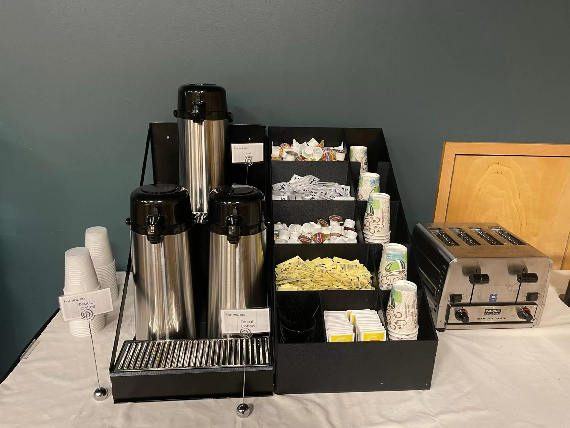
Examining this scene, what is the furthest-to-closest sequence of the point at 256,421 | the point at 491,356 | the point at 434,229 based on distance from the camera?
1. the point at 434,229
2. the point at 491,356
3. the point at 256,421

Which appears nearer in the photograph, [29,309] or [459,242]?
[459,242]

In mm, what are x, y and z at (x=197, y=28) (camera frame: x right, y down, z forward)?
(-278, -590, 1323)

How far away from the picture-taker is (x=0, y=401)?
966mm

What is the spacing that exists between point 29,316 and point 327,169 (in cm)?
128

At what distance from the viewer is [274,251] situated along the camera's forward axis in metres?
1.16

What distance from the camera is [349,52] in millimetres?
1396

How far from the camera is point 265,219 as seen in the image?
106cm

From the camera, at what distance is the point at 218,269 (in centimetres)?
104

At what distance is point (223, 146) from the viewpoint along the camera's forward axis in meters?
1.24

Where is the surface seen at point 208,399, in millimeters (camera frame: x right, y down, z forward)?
(-183, 440, 987)

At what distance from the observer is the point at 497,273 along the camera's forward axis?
4.09 ft

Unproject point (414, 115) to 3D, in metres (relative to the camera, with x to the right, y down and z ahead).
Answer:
(0.47, -0.35, 1.49)

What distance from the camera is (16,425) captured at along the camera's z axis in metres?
0.90

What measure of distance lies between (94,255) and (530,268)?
135 cm

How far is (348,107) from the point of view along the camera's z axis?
57.5 inches

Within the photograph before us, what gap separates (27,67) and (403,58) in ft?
4.03

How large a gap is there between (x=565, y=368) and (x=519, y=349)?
0.12 meters

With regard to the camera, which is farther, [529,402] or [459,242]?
[459,242]

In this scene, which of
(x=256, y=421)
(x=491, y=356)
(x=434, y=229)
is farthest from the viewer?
(x=434, y=229)

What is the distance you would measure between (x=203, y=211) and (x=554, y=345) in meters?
1.13

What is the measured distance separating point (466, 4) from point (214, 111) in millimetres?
928

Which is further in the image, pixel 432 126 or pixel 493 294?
pixel 432 126
